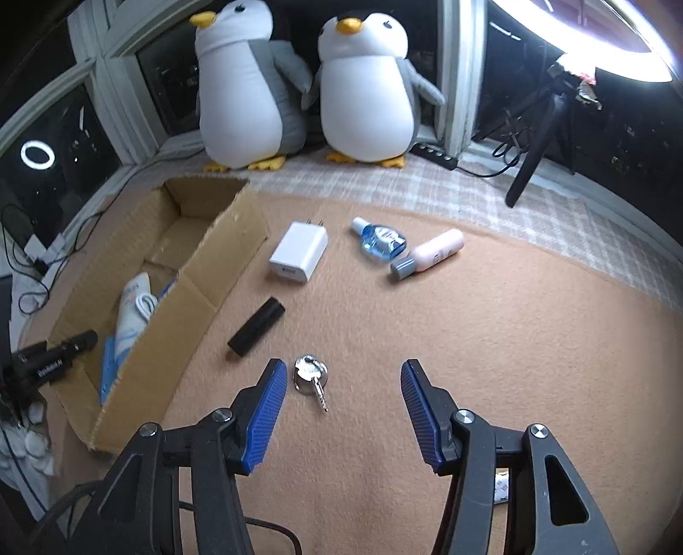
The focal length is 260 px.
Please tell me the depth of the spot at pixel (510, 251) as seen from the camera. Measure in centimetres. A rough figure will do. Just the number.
22
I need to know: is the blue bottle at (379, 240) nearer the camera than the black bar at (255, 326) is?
no
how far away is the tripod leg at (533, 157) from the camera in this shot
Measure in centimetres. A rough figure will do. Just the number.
21
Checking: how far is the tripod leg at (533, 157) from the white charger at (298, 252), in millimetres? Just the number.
281
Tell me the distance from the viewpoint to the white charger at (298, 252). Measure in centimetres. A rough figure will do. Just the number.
21
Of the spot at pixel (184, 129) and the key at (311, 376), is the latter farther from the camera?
no
